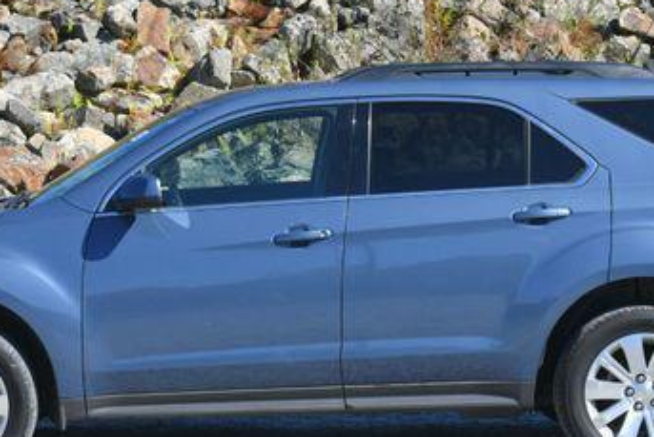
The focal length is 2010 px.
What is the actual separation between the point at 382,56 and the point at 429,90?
8.06 metres

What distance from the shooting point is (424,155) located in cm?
806

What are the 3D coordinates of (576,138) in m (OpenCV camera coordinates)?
(1.00, -0.32, 8.08)

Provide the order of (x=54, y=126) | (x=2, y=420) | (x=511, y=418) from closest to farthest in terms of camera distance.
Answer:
(x=2, y=420)
(x=511, y=418)
(x=54, y=126)

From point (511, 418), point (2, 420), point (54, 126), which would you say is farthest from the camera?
point (54, 126)

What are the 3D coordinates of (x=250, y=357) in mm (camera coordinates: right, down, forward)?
(-298, 544, 7866)

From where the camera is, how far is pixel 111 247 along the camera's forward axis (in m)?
7.87

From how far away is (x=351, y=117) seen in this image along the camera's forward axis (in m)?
8.10

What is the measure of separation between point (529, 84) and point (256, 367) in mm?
1602

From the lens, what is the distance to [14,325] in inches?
314

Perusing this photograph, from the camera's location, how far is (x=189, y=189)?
26.3ft

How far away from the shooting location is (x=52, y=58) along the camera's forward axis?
1594cm

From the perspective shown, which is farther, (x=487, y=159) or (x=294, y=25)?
(x=294, y=25)

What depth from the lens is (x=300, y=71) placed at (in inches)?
633

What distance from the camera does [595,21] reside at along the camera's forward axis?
16754 millimetres

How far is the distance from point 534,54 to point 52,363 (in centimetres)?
901

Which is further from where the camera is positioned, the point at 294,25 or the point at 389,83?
the point at 294,25

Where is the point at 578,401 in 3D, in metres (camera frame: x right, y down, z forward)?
(0.99, 0.72, 7.94)

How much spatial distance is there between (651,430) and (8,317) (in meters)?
2.57

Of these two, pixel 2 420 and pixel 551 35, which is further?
pixel 551 35

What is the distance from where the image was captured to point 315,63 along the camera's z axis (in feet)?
52.7

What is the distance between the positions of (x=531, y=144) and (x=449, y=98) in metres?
0.38

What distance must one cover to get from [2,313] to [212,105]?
47.0 inches
